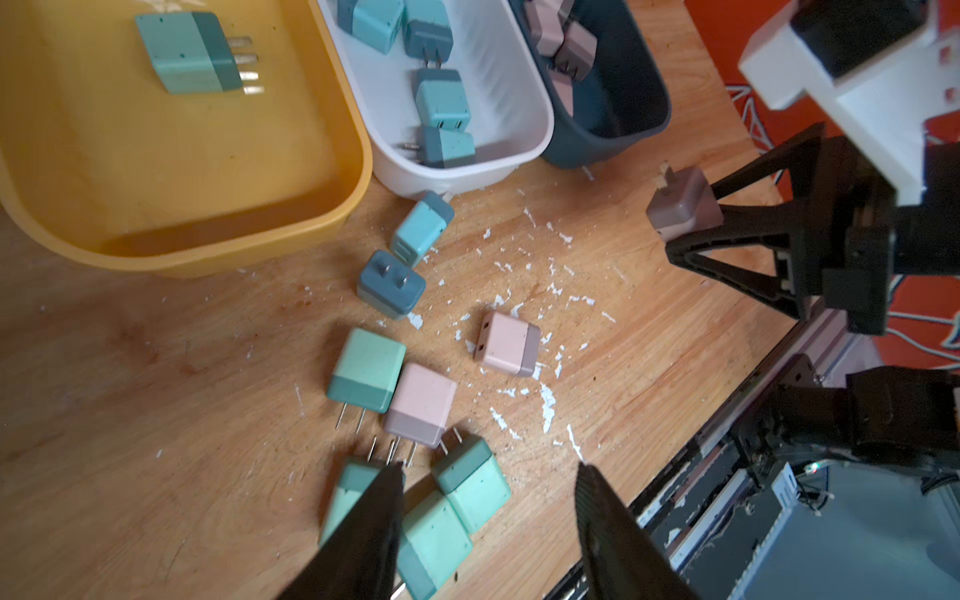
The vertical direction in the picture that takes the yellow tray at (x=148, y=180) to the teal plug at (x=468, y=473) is down.
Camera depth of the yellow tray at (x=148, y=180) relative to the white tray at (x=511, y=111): closer.
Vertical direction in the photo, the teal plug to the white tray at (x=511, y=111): up.
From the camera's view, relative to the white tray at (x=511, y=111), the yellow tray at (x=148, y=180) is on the left.
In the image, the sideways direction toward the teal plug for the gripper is left.
